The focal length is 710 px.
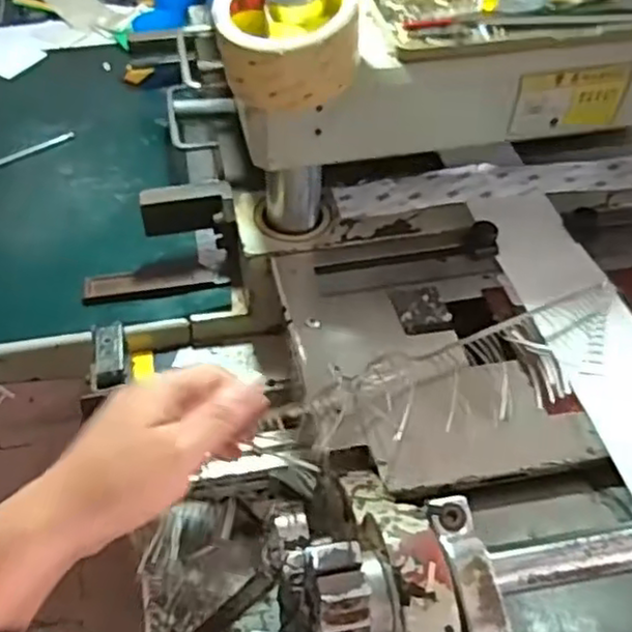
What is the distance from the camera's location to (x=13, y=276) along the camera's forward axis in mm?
613

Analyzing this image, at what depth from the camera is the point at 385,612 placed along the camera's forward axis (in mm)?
356

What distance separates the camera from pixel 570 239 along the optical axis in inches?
23.10

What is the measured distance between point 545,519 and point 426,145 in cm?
26.4

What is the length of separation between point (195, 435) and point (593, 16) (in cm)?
41.6

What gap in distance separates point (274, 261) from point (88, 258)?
0.628 ft

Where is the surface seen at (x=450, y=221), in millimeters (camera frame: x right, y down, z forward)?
(110, -80, 598)

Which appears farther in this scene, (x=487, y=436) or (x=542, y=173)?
(x=542, y=173)

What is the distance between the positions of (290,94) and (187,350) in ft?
0.89

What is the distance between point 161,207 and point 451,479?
32.1cm

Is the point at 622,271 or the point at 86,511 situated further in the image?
the point at 622,271

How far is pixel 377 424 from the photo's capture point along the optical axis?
0.46 meters

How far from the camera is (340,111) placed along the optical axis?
0.48 meters

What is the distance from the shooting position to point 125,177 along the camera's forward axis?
2.376 ft

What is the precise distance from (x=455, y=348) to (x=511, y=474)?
0.285 feet

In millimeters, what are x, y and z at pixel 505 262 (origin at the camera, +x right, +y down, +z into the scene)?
(146, -43, 568)

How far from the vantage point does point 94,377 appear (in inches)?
17.18

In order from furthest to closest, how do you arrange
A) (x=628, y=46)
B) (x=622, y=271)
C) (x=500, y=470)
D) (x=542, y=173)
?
(x=542, y=173) > (x=622, y=271) > (x=628, y=46) > (x=500, y=470)

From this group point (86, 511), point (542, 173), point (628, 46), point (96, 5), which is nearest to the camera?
point (86, 511)

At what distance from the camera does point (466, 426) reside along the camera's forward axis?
47.4cm

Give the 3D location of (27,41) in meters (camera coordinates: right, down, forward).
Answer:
(-0.385, -0.366, 0.889)

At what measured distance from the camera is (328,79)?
445 millimetres

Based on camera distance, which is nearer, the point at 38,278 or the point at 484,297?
the point at 484,297
